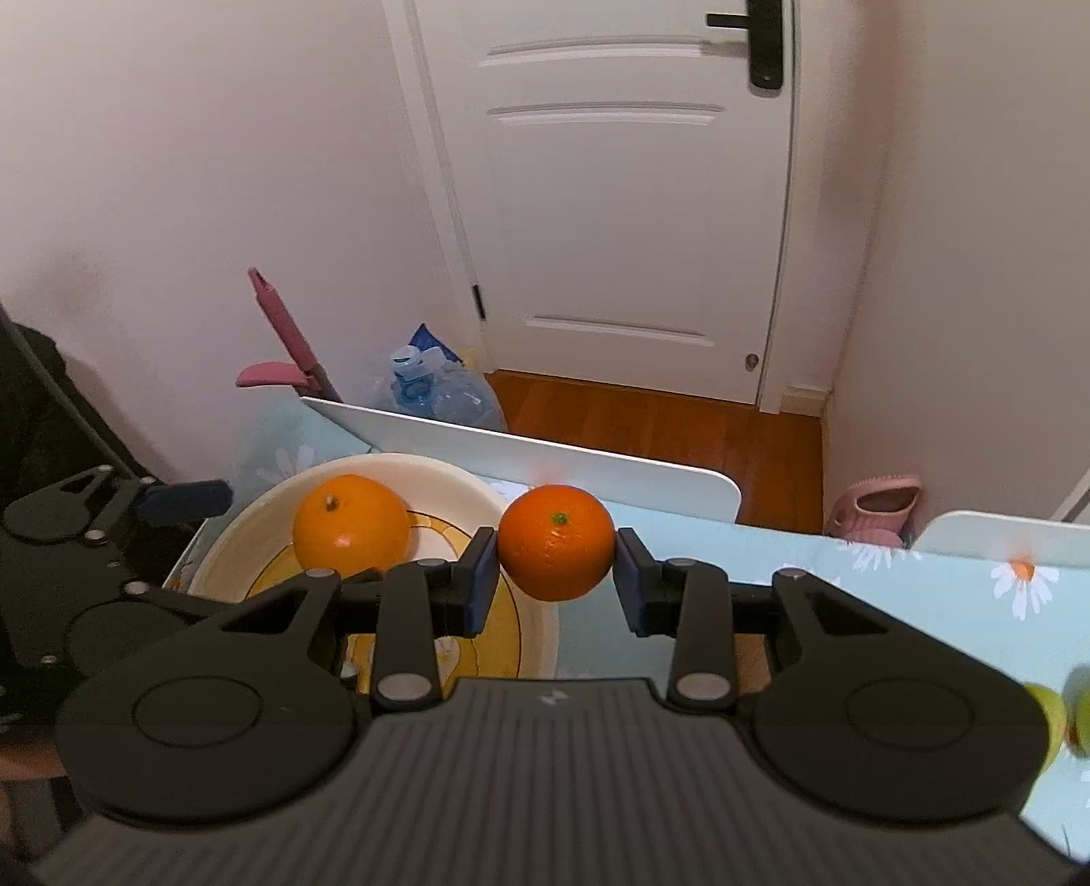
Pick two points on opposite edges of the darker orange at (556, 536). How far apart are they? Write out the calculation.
True size ≈ 3.2 cm
Edges: (556, 484), (556, 602)
Size in the image = 602 − 484 = 118 px
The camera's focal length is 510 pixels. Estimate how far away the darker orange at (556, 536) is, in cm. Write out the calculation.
Depth = focal length × true size ÷ size in the image = 510 × 3.2 ÷ 118 = 13.8 cm
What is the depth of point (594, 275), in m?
1.178
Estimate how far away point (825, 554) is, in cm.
22.4
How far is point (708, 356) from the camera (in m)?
1.245
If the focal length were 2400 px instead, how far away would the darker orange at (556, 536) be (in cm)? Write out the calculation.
Depth = focal length × true size ÷ size in the image = 2400 × 3.2 ÷ 118 = 65.1 cm
